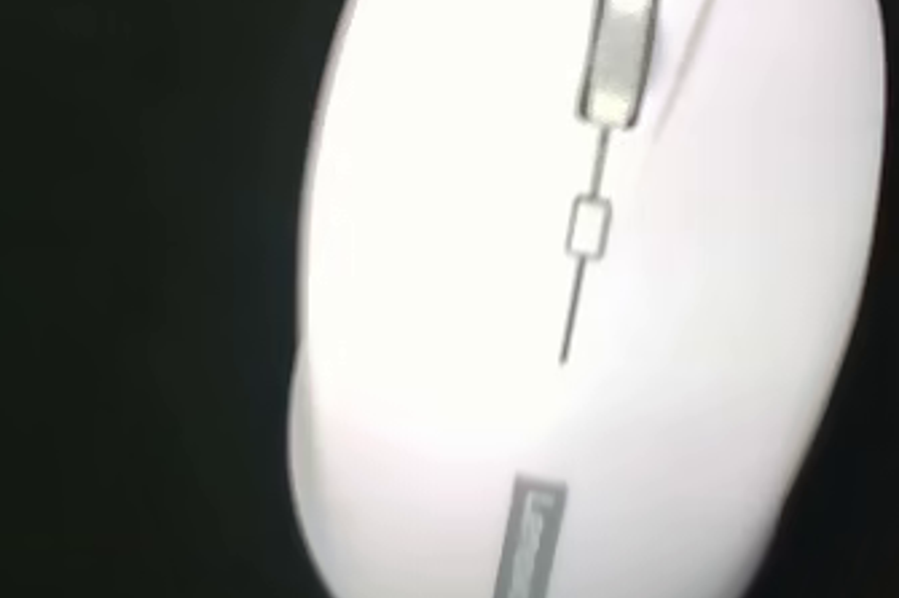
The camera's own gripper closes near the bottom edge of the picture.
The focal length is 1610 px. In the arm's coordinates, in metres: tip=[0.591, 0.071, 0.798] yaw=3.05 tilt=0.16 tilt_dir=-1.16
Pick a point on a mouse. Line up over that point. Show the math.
Mouse: pixel (586, 272)
Going straight down, the gripper lands at: (508, 378)
Error right in the image ~ 0.008 m
Error up in the image ~ 0.010 m
Image right, in the arm's axes = (cos(yaw), sin(yaw)) = (cos(3.05), sin(3.05)) = (-0.996, 0.091)
Image up, in the arm's axes = (-sin(yaw), cos(yaw)) = (-0.091, -0.996)
Move = error right * image right + error up * image up = 0.008 * (-0.996, 0.091) + 0.010 * (-0.091, -0.996) = (-0.009, -0.009) m
New position = tip + move = (0.591, 0.071) + (-0.009, -0.009) = (0.582, 0.062) m
Distance to move = sqrt((-0.009)**2 + (-0.009)**2) = 0.013 m
Lined up to begin with (within 0.02 m)? 0.013 < 0.02, so yes
